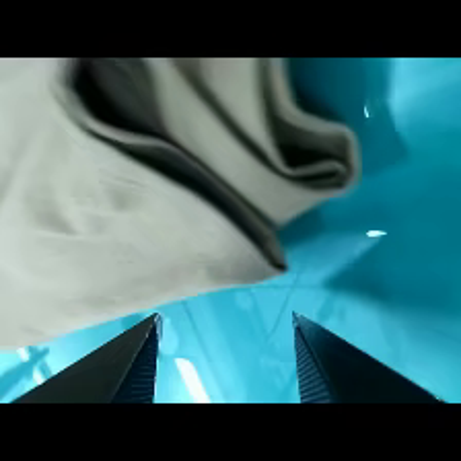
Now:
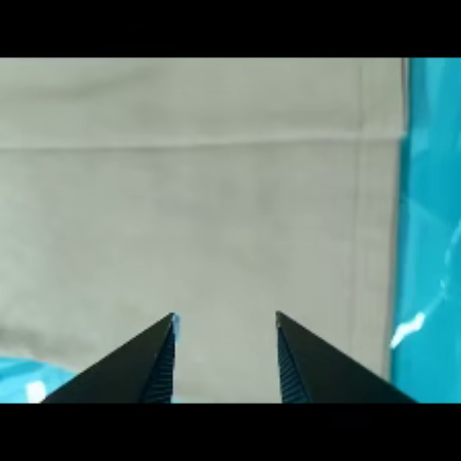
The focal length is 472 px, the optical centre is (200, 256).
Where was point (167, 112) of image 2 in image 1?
out of view
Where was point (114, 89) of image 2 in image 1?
out of view
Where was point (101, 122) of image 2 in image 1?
out of view
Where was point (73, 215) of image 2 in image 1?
out of view
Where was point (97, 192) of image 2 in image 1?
out of view
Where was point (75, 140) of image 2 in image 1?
out of view
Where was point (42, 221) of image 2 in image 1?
out of view
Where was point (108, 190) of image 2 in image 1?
out of view
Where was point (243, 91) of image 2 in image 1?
out of view
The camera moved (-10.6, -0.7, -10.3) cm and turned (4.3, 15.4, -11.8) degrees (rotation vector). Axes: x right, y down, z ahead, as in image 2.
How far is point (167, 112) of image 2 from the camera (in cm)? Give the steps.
In image 1: out of view, so can't triangulate
Depth: about 29.0 cm
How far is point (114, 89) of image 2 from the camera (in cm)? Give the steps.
In image 1: out of view, so can't triangulate
Depth: about 30.0 cm
